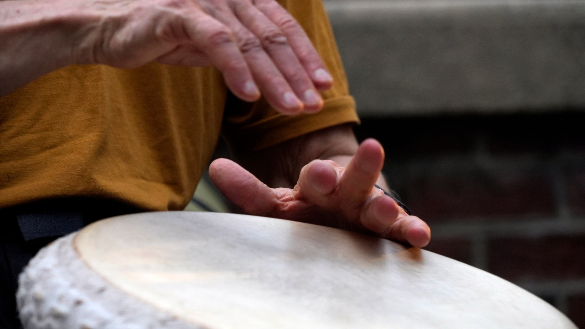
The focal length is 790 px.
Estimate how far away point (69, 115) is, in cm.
59.9
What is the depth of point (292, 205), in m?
0.57
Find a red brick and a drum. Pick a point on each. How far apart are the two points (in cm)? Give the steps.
Red brick: pixel (480, 194), depth: about 111.7 cm
Drum: pixel (258, 281), depth: about 44.1 cm
Gap across the image: about 28.7 cm
Depth gap = 111.7 - 44.1 = 67.6 cm
Straight-line distance = sqrt(gap across the image^2 + depth gap^2) = sqrt(28.7^2 + 67.6^2) = 73.4 cm
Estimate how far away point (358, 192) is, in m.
0.52
